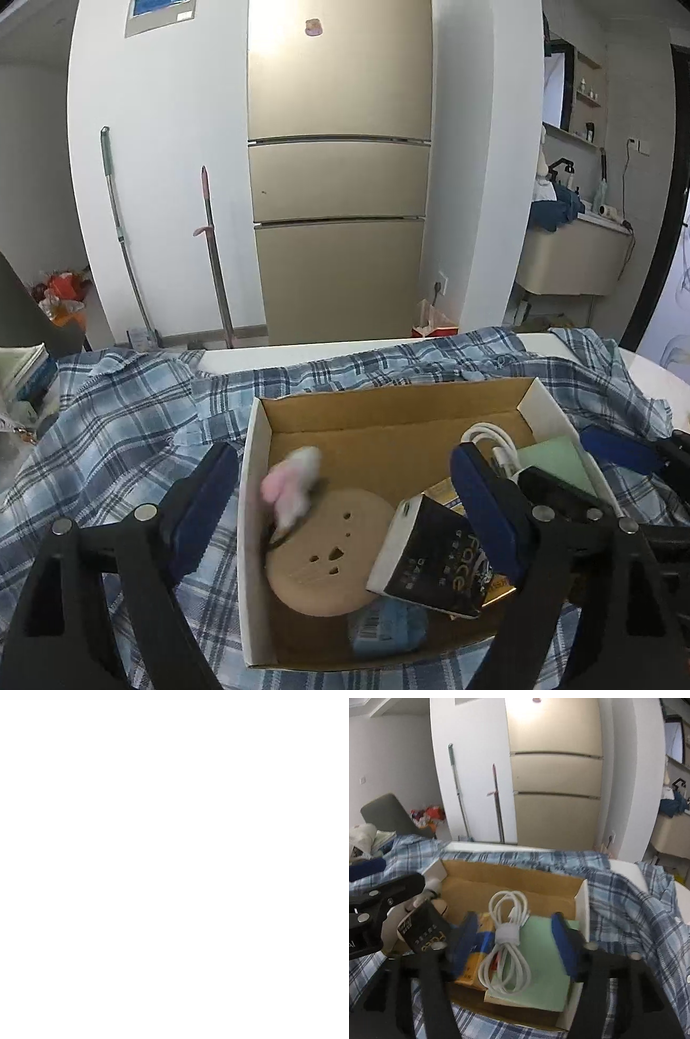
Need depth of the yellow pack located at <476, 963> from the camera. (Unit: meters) Approx. 0.12 m.
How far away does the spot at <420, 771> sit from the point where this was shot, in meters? Approx. 2.22 m.
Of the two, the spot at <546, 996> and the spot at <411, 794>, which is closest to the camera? The spot at <546, 996>.
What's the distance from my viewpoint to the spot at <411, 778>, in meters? Approx. 2.07 m.
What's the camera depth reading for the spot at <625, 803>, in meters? Approx. 0.90 m.
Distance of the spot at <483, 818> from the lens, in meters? Approx. 1.58 m.
